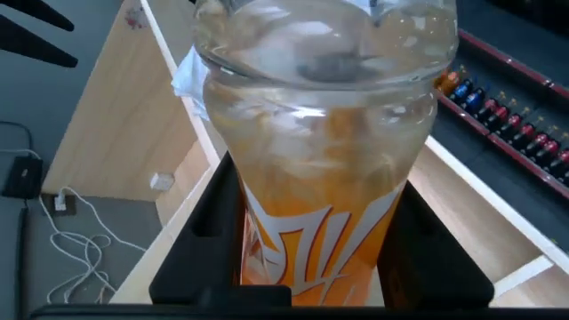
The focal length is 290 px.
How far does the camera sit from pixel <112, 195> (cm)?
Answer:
It's roughly 136.9 cm from the lens.
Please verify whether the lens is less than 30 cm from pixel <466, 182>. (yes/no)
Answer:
no
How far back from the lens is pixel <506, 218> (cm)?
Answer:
It's roughly 39.1 cm from the lens.
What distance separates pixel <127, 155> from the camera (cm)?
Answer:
Estimated at 125.6 cm.
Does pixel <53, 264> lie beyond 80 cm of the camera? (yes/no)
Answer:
yes
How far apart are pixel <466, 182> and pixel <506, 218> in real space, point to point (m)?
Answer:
That's roughly 0.067 m.
